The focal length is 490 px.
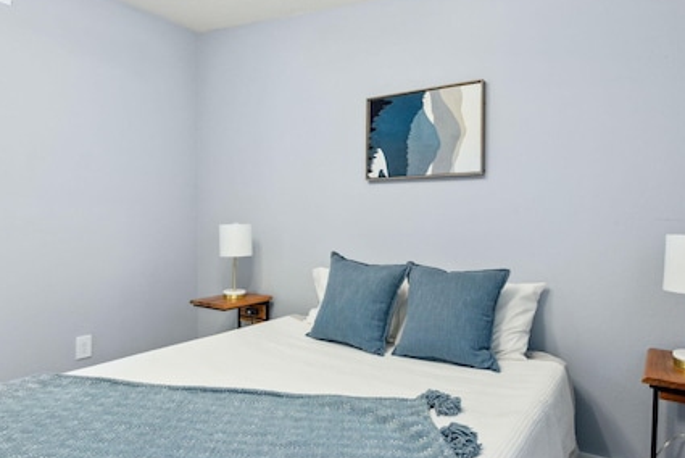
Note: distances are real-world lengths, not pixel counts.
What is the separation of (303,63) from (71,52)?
4.41 feet

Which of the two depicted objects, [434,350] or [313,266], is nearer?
[434,350]

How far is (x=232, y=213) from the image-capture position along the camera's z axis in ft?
11.2

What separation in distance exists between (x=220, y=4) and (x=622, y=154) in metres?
2.42

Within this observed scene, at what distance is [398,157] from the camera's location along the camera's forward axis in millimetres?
2762

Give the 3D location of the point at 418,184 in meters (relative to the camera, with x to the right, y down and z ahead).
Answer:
(0.42, -0.25, 2.73)

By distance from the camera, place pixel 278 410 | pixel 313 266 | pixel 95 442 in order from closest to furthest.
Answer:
1. pixel 95 442
2. pixel 278 410
3. pixel 313 266

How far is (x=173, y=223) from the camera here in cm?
343

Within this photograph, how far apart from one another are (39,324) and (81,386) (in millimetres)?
1199

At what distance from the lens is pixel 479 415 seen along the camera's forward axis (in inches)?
62.1

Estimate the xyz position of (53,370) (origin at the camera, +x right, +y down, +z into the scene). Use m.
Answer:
(-1.62, 0.79, 2.75)

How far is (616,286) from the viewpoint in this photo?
2242mm

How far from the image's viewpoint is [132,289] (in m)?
3.16

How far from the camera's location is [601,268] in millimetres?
2271

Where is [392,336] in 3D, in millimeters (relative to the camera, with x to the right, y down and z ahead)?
(253, 541, 2488)

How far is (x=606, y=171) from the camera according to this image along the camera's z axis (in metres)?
2.25

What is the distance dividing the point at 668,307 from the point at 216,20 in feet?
10.1

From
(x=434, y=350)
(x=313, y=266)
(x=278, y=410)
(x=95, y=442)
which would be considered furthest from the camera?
(x=313, y=266)

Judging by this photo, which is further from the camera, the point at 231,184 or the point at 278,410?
the point at 231,184

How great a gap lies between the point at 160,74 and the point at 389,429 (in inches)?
111

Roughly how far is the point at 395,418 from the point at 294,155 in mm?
2026

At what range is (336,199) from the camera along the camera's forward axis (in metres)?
3.01

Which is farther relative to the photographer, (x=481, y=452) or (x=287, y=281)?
(x=287, y=281)
